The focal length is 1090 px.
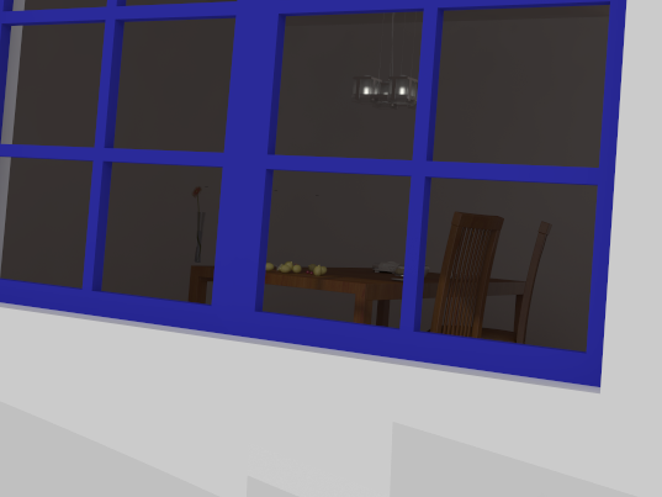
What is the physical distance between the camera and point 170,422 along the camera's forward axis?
2362 mm

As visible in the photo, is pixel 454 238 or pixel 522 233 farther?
pixel 522 233

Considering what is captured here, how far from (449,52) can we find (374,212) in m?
1.30

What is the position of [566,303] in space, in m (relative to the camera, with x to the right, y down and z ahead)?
(1.58, 0.37, 7.29)

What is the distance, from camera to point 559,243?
7.32 metres

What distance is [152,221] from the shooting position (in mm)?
7478

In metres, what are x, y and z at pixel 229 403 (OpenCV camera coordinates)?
(-0.21, 0.32, 2.28)

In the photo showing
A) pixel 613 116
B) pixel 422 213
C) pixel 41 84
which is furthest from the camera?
pixel 41 84

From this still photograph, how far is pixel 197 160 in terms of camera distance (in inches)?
96.3

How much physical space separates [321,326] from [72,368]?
625mm

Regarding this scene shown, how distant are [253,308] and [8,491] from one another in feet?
2.52

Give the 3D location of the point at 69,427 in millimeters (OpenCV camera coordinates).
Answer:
(-586, 400, 2513)

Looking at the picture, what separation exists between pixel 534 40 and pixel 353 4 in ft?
17.9

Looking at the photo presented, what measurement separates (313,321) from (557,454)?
60 cm

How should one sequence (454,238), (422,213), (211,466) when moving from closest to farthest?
(422,213)
(211,466)
(454,238)

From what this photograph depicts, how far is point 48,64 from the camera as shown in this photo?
6577mm

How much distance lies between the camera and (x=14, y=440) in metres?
2.60

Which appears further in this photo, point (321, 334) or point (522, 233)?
point (522, 233)

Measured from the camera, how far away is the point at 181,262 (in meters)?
7.78

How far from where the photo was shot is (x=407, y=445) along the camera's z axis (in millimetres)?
2065

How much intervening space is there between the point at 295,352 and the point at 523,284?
12.6 ft

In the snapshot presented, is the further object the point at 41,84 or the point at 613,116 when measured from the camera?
the point at 41,84

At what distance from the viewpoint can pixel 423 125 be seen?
7.07 feet
